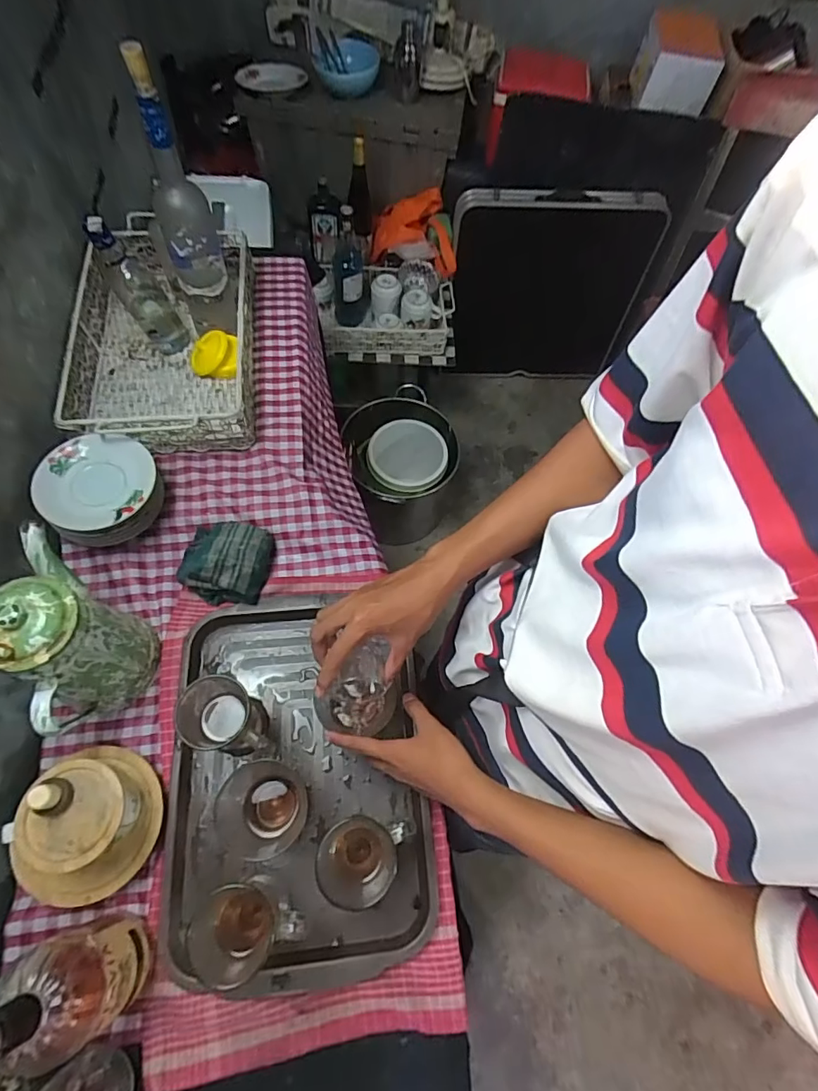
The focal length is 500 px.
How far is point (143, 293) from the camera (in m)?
0.733
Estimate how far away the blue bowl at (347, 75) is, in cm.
129.1
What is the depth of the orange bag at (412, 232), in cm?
148.1
